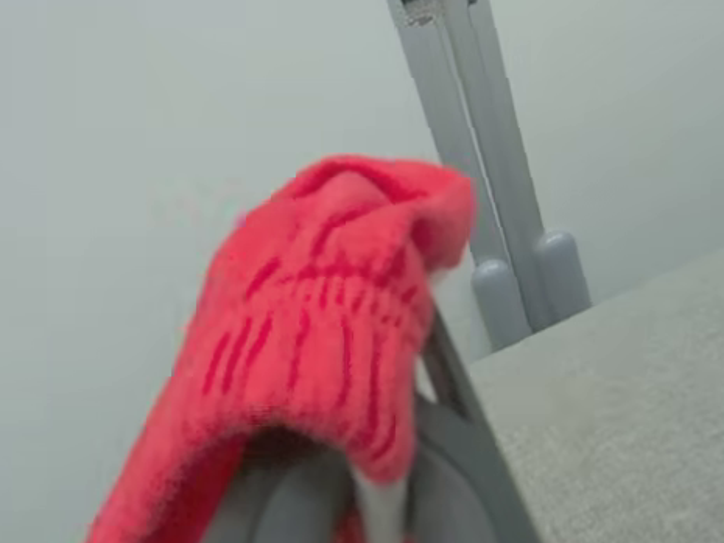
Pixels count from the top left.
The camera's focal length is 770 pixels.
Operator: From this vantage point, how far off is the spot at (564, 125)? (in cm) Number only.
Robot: 65.6
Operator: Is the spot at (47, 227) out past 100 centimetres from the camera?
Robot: no
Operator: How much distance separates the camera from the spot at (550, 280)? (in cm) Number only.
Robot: 71.9
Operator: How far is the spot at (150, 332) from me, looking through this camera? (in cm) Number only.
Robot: 65.5
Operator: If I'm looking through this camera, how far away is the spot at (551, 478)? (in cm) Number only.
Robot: 32.2
